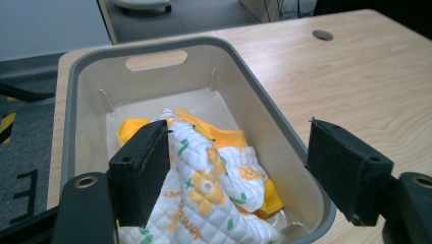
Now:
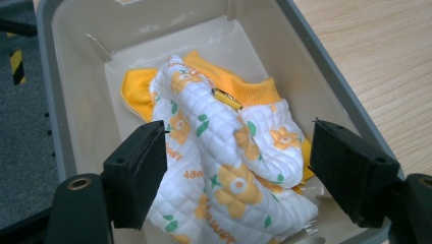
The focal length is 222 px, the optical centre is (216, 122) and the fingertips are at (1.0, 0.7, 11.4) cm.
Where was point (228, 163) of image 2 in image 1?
[200, 169]
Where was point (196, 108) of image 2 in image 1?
[180, 136]
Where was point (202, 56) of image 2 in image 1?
[188, 112]
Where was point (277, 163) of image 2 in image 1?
[241, 186]
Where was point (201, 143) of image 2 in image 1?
[181, 160]
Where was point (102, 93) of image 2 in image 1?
[101, 134]
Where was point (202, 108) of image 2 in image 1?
[184, 135]
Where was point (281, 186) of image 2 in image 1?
[245, 209]
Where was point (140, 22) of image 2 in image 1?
[142, 86]
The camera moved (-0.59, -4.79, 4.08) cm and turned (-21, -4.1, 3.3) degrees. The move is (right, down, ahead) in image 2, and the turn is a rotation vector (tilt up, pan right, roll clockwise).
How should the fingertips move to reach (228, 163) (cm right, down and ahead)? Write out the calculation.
Match in image 1: (200, 169)
Lens distortion: small
With the camera's turn undone = (200, 169) rotated by (21, 4.1, -3.3) degrees = (217, 87)
Shift in y = 87 - 163 = -76 px
Pixels from centre = 87 - 122 = -35 px
Depth = (focal length * move down - pixels from centre * move ahead) / shift = (222 * (-4.79) - (-35) * 4.08) / (-76) = (-1063.38 - (-142.8)) / (-76) = -920.58 / (-76) = 12.1 cm
Right of the camera = (x - centre x) * depth / focal length = (228 - 216) * 12.1 / 222 = 0.7 cm
Down from the camera = (y - centre y) * depth / focal length = (163 - 122) * 12.1 / 222 = 2.2 cm
From the fingertips = (right, down, depth) - fingertips = (0.7, 2.2, 12.1) - (1.0, 0.7, 11.4) = (-0.3, 1.5, 0.7) cm
Between the fingers? maybe
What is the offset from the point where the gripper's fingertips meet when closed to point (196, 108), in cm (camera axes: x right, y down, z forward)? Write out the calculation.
Match in image 1: (180, 136)
Lens distortion: small
With the camera's turn undone = (180, 136) rotated by (21, 4.1, -3.3) degrees = (194, 54)
Shift in y = 54 - 108 = -54 px
Pixels from centre = 54 - 122 = -68 px
Depth = (focal length * move down - pixels from centre * move ahead) / shift = (222 * (-4.79) - (-68) * 4.08) / (-54) = (-1063.38 - (-277.44)) / (-54) = -785.94 / (-54) = 14.6 cm
Right of the camera = (x - centre x) * depth / focal length = (196 - 216) * 14.6 / 222 = -1.3 cm
Down from the camera = (y - centre y) * depth / focal length = (108 - 122) * 14.6 / 222 = -0.9 cm
From the fingertips = (right, down, depth) - fingertips = (-1.3, -0.9, 14.6) - (1.0, 0.7, 11.4) = (-2.3, -1.6, 3.2) cm
Between the fingers? no
